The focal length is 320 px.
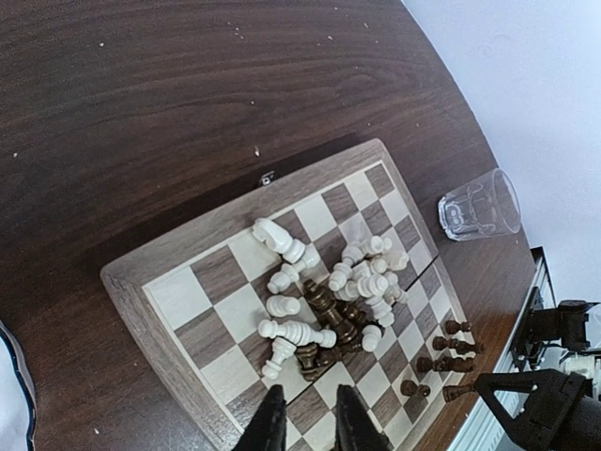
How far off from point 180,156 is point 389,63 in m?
0.358

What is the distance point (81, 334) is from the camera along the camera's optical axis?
0.163 m

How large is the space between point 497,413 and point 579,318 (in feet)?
1.115

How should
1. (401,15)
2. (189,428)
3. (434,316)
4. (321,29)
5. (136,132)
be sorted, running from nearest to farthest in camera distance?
(189,428), (136,132), (434,316), (321,29), (401,15)

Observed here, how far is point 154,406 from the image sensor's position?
0.177m

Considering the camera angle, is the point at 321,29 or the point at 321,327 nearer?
the point at 321,327

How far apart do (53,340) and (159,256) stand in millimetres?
96

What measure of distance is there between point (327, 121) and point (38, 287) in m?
0.300

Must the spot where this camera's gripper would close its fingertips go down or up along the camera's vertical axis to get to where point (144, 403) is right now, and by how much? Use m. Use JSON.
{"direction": "down", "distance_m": 0.061}

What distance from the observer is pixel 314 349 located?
0.685ft

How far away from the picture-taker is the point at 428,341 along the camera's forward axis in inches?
11.58

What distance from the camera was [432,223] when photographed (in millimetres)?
382

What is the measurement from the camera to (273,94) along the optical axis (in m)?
0.290

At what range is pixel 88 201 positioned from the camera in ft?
0.600

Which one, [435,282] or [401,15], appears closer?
[435,282]

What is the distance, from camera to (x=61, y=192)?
0.172 metres

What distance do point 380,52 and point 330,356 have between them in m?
0.431

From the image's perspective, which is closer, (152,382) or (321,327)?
(152,382)

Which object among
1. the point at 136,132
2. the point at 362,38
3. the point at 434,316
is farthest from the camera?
the point at 362,38

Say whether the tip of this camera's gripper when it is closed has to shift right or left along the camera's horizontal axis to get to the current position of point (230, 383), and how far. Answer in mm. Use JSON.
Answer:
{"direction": "left", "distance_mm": 52}

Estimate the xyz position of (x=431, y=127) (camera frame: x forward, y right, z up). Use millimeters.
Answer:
(441, 187, 164)

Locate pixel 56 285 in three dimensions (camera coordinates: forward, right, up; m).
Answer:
(0.160, -0.165, -0.033)

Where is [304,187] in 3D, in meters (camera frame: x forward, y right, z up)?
(0.254, -0.004, 0.038)

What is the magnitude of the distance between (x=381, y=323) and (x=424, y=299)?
8.9 cm

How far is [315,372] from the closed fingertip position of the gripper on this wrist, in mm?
124

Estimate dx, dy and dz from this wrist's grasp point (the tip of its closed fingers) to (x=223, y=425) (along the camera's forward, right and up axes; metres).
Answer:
(0.082, -0.057, -0.070)

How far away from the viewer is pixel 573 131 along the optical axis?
0.461 meters
